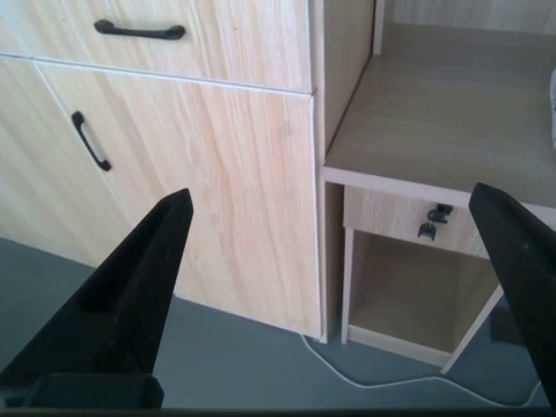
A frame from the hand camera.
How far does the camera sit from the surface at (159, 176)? 661 mm
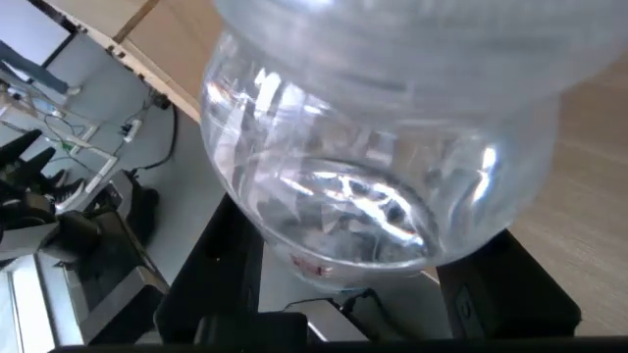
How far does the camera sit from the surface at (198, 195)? 1618 mm
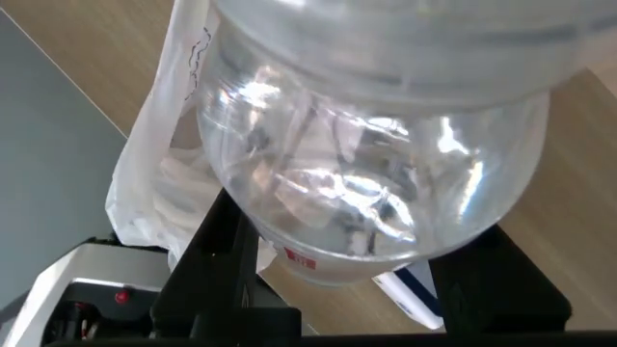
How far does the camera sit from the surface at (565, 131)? 392 mm
